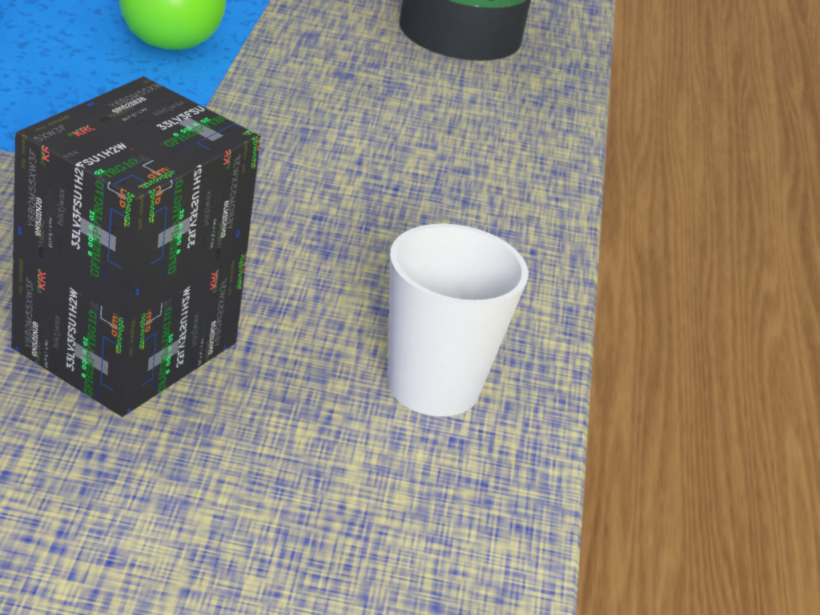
**Question:** How far from the camera would you say the cup at column 446, row 329 is?
A. 74 cm B. 25 cm C. 36 cm D. 52 cm
**Answer:** A

**Question:** The box at column 130, row 240 closer than 200 cm to the lens?
A. Yes B. No
**Answer:** A

**Question:** Where along the depth axis is pixel column 525, row 194, counting from the camera?
A. 20 cm B. 9 cm C. 96 cm D. 44 cm
**Answer:** C

**Question:** dist pixel column 58, row 259 to the cup at column 446, row 329?
A. 18 cm B. 36 cm
**Answer:** A

**Question:** How much deeper does pixel column 772, row 271 sit in the image than pixel column 151, row 263?
A. 80 cm B. 121 cm C. 185 cm
**Answer:** C

**Question:** Would you say pixel column 171, row 247 sits under 31 cm away from the camera?
A. No B. Yes
**Answer:** A

**Question:** Could you work out the distance between the box at column 130, row 240 and pixel column 151, row 263? Round it.
**Answer:** 2 cm.

